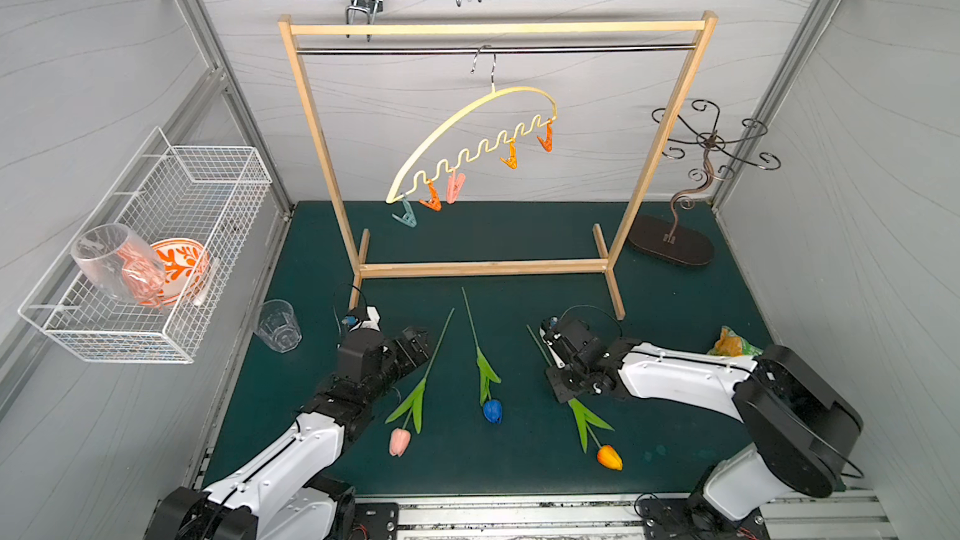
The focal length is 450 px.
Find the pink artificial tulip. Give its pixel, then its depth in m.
(400, 439), 0.817 m
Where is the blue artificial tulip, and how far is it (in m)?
(493, 411), 0.853 m
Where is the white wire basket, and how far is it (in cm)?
(217, 195), 81.0 cm
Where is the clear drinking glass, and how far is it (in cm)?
(277, 326), 98.2 cm
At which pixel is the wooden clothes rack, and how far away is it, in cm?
(363, 267), 106.3 cm
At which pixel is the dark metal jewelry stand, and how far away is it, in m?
(656, 236), 1.145 m
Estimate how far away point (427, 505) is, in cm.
78.5
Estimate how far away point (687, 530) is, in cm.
74.3
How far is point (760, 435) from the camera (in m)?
0.468
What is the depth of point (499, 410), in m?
0.864
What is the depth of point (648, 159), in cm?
84.4
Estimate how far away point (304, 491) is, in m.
0.639
